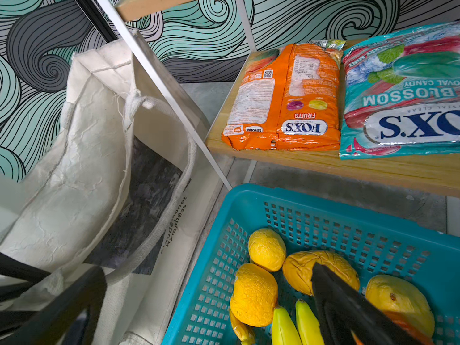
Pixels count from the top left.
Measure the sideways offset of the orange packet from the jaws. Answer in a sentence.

With respect to the gripper tips, the lateral displacement of the orange packet is 97 millimetres to the right.

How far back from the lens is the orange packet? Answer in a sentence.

The distance from the camera to the orange packet is 243 millimetres.

